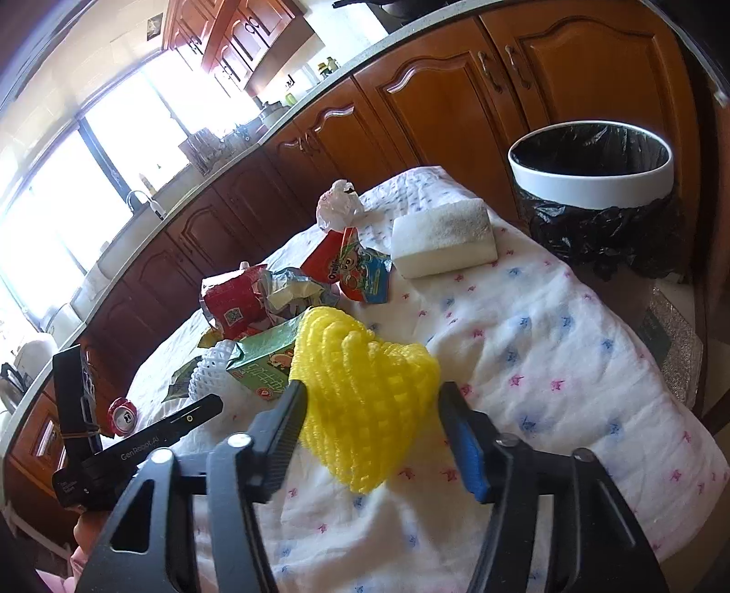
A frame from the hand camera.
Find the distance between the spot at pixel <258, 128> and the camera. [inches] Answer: roughly 61.3in
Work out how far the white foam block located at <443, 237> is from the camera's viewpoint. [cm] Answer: roughly 19.5cm
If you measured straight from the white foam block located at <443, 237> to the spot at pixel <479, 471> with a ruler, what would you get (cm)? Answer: roughly 16.4cm
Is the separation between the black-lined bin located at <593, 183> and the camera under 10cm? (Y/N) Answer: N
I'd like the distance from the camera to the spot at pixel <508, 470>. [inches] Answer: roughly 2.5in
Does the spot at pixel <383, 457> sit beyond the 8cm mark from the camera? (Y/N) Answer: Y
